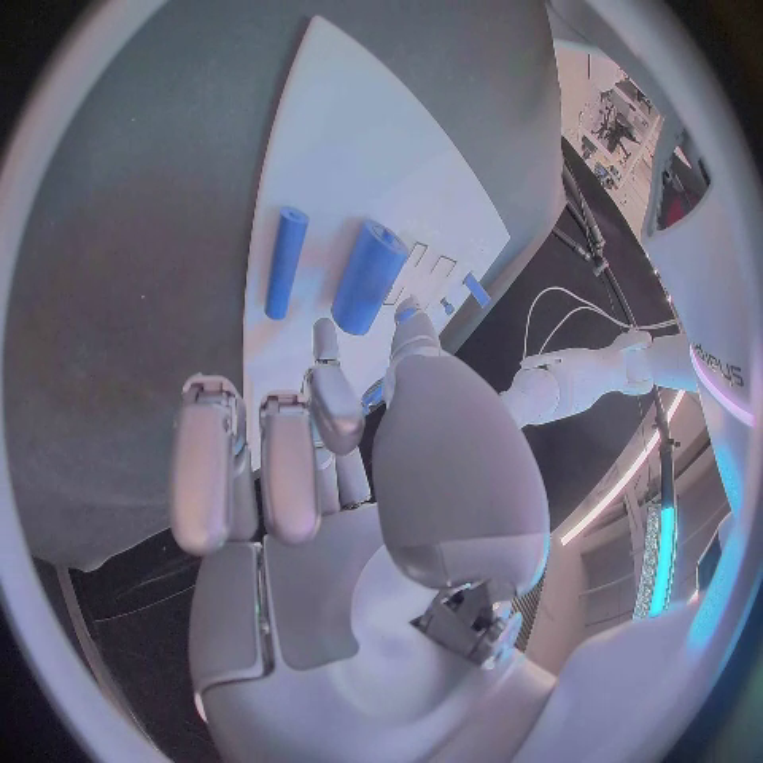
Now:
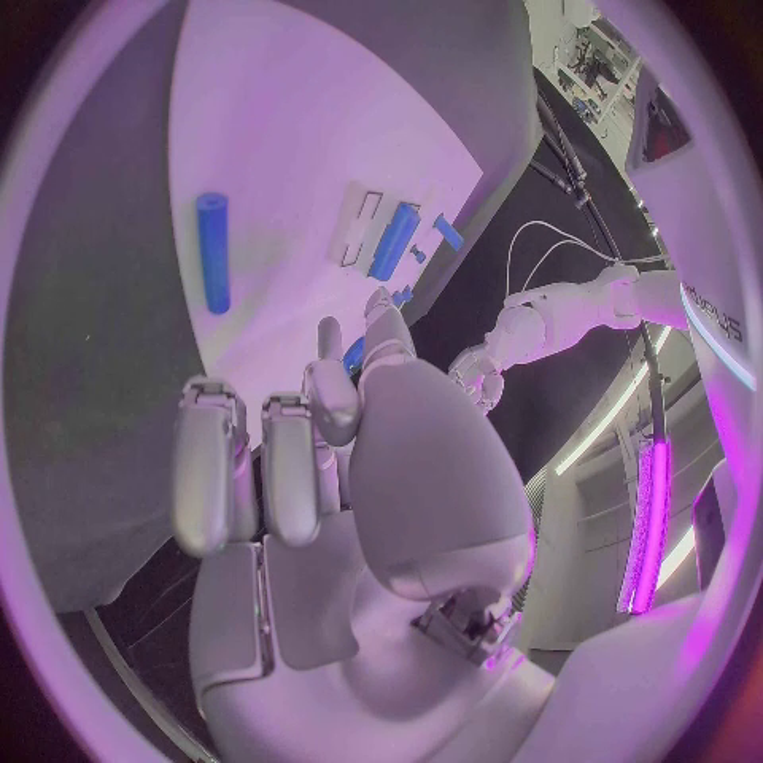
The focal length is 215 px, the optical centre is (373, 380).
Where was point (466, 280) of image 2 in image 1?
[486, 339]
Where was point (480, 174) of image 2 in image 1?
[508, 237]
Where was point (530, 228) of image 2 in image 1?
[549, 293]
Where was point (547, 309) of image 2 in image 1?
[562, 372]
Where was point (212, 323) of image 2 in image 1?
[263, 327]
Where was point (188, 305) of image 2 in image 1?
[246, 303]
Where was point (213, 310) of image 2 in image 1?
[270, 315]
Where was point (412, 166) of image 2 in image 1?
[453, 225]
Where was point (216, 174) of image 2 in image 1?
[301, 193]
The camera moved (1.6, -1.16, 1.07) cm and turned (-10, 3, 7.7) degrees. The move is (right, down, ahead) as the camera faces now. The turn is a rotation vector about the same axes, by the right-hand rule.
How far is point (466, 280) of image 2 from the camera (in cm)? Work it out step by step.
In image 1: (486, 339)
Lens distortion: too large to triangulate
Depth by eye ≈ 70.1 cm
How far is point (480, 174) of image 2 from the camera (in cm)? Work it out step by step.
In image 1: (508, 237)
Lens distortion: too large to triangulate
Depth by eye ≈ 25.3 cm
